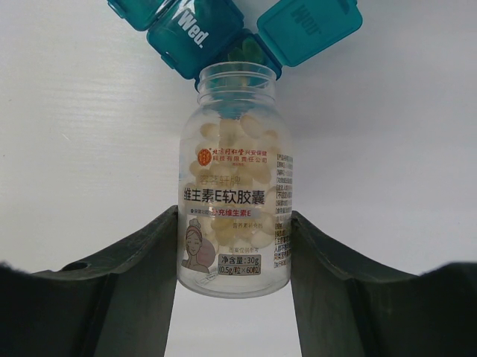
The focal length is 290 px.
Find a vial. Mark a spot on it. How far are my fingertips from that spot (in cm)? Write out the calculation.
Where the fingertips would meet: at (234, 213), depth ≈ 14.9 cm
Vial: at (235, 170), depth ≈ 10.9 cm
Ahead = object depth − fingertip depth = 10.9 − 14.9 = -4.0 cm
Right of the fingertips ≈ 0.1 cm
Down from the fingertips ≈ -2.1 cm
Distance = √(ahead² + right² + down²) = √((-4.0)² + 0.1² + (-2.1)²) = 4.5 cm
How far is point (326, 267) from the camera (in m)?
0.075
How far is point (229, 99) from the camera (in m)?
0.117
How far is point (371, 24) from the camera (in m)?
0.152
